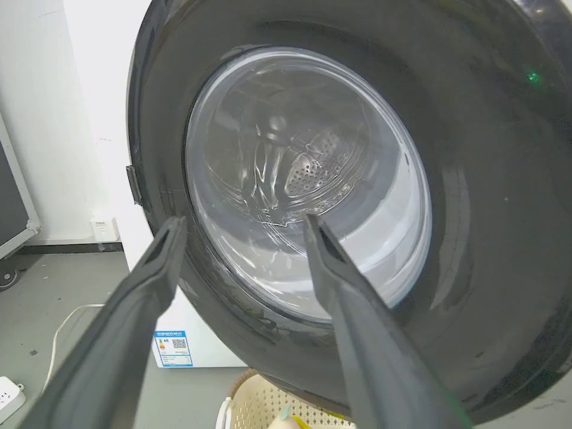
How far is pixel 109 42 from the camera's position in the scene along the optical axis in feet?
1.16

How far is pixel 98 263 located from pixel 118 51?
3.113 feet

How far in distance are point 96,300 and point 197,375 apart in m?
0.47

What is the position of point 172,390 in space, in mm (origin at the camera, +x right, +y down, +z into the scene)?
(-245, 381, 603)

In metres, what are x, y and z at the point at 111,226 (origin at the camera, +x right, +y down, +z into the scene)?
(-0.661, 0.046, 1.024)

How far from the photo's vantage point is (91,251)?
1.11 metres

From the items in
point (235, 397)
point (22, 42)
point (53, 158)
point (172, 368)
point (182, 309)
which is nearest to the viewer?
point (235, 397)

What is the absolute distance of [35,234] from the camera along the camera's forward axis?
0.97 m

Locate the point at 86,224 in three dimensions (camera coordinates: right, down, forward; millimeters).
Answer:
(-788, 41, 1055)

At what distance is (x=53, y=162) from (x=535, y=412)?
146.9 cm

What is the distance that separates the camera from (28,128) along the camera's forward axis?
88.2 centimetres

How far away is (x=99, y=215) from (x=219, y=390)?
80.3 cm

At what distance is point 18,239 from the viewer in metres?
0.90

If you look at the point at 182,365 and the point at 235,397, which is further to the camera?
the point at 182,365

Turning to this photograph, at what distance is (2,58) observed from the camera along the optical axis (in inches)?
30.80

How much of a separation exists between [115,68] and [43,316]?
840mm

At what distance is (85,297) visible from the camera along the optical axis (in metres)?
0.88

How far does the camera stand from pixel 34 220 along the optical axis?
96.7 cm

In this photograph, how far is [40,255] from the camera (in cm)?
109.6

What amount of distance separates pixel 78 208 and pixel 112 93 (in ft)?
2.83

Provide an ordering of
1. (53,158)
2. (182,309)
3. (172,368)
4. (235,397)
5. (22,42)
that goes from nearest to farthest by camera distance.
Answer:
(235,397) → (182,309) → (172,368) → (22,42) → (53,158)

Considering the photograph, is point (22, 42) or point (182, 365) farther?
point (22, 42)
